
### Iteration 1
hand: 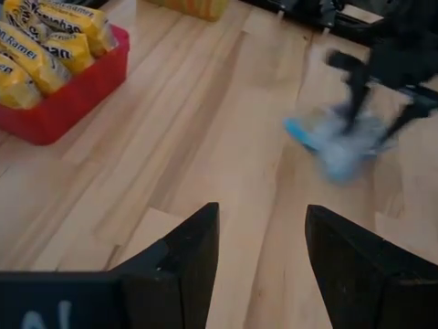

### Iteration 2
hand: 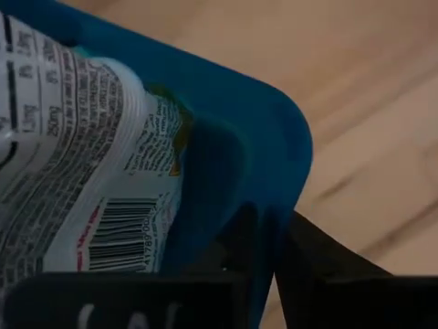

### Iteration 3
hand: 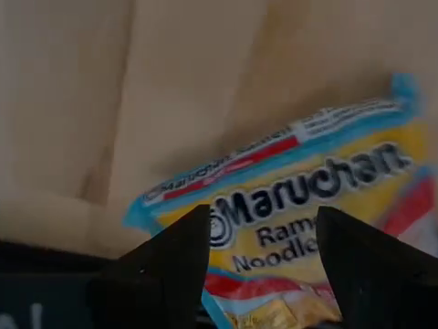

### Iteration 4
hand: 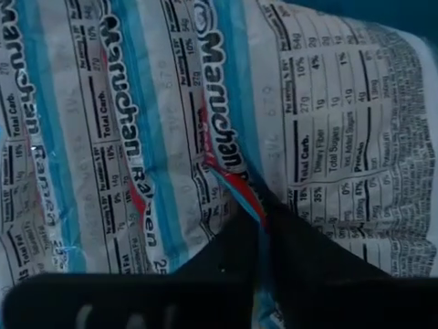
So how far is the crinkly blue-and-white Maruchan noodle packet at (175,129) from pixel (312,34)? 5.0 centimeters
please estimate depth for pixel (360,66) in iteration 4 8.7 centimeters
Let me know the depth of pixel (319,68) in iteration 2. 14.2 centimeters
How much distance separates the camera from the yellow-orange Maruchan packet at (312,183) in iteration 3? 13.2 centimeters
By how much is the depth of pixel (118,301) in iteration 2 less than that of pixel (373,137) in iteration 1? 38.7 centimeters
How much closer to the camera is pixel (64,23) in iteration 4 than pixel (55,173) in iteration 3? 6.6 centimeters
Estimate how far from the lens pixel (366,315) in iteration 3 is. 7.0 centimeters
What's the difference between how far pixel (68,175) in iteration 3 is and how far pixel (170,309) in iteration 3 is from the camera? 10.1 centimeters
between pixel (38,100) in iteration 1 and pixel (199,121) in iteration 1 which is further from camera Pixel (199,121) in iteration 1
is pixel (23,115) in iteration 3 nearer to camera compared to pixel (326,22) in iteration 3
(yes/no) No
